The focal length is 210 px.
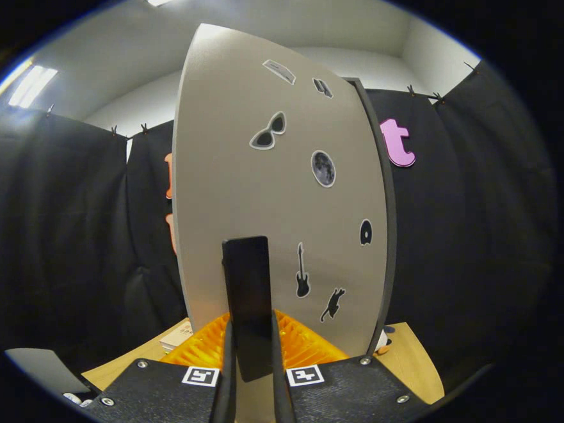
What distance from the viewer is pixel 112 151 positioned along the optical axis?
96.1 centimetres

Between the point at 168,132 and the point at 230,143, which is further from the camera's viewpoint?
the point at 168,132

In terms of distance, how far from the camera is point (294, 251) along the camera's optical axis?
0.168 meters

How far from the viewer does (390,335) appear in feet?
1.786

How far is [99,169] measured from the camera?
0.857 m

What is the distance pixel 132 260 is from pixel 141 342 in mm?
576

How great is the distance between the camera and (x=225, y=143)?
139 mm

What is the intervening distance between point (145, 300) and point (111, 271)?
269 mm

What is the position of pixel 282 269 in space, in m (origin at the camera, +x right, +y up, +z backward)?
(0.001, -0.052, -0.159)

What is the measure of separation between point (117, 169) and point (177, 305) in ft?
3.360

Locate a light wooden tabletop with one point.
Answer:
(413, 366)

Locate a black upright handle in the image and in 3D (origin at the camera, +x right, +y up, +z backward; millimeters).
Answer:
(246, 301), at (-22, -67, -124)

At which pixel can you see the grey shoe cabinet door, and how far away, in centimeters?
(257,199), 15.2 centimeters

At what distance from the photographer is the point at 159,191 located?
40.11 inches

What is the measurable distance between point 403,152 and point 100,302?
1794mm

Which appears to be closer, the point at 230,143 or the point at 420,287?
the point at 230,143

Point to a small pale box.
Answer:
(177, 336)

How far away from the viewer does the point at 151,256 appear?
970 millimetres

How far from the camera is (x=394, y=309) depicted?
0.854 meters

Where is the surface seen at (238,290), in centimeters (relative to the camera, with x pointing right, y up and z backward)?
(-2.7, -5.7, -12.2)

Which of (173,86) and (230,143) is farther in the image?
(173,86)
